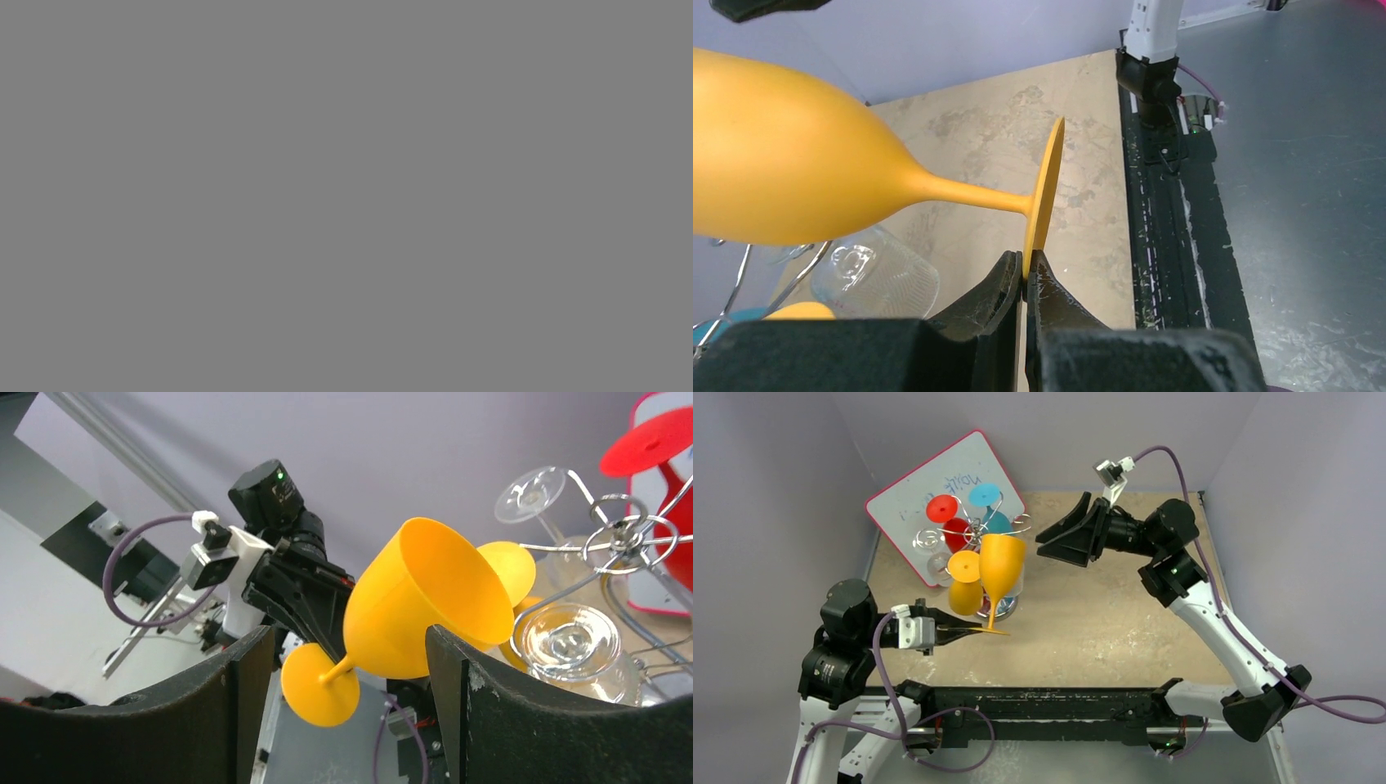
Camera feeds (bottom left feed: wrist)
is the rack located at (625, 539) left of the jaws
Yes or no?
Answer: no
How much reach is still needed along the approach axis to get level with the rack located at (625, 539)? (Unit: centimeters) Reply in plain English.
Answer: Ignoring sideways offset, the rack located at (625, 539) is ahead of the fingertips along the gripper's axis by 11.0 centimeters.
